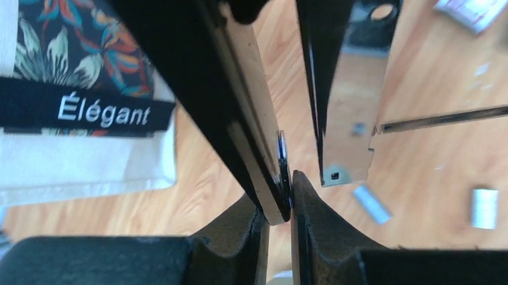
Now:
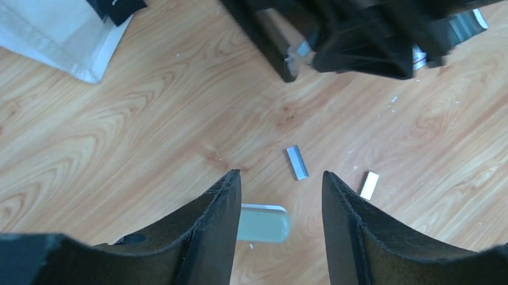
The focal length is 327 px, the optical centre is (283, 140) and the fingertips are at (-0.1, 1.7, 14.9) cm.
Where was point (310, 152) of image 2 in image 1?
[384, 186]
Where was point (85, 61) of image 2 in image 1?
[155, 173]
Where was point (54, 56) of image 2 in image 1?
[122, 189]
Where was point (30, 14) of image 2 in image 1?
[82, 177]
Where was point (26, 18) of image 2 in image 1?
[81, 181]
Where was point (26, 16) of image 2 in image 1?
[80, 180]
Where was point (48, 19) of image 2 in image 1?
[98, 171]
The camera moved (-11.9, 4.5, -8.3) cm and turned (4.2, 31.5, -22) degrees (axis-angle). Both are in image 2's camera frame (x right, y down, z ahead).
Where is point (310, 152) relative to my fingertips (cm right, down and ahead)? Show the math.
In image 1: (384, 186)
Lens distortion: small
With the camera's turn undone = (384, 186) rotated by (-4.2, -31.5, 22) degrees = (174, 211)
Parallax in x = 174 - 310 = -136 px
Pixels from centre = 174 - 283 = -109 px
Depth = (focal length * move right - pixels from centre * move ahead) / parallax = (327 * (-11.9) - (-109) * (-8.3)) / (-136) = (-3891.3 - 904.7) / (-136) = -4796 / (-136) = 35.3 cm
Right of the camera = (x - centre x) * depth / focal length = (310 - 283) * 35.3 / 327 = 2.9 cm
Down from the camera = (y - centre y) * depth / focal length = (152 - 140) * 35.3 / 327 = 1.3 cm
Offset = (right, down, depth) - fingertips = (2.9, 1.3, 35.3) - (-0.1, 1.7, 14.9) = (3.0, -0.4, 20.4) cm
Between the fingers? no
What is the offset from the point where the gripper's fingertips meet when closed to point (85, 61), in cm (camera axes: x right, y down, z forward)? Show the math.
In image 1: (155, 173)
Lens distortion: small
With the camera's turn undone = (155, 173) rotated by (-4.2, -31.5, 22) degrees = (-157, 96)
Parallax in x = -157 - 85 = -242 px
Pixels from centre = -157 - 283 = -440 px
Depth = (focal length * move right - pixels from centre * move ahead) / parallax = (327 * (-11.9) - (-440) * (-8.3)) / (-242) = (-3891.3 - 3652) / (-242) = -7543.3 / (-242) = 31.2 cm
Right of the camera ~ -19.1 cm
Down from the camera ~ -7.6 cm
Offset = (right, down, depth) - fingertips = (-19.1, -7.6, 31.2) - (-0.1, 1.7, 14.9) = (-19.0, -9.3, 16.3) cm
Between the fingers? no
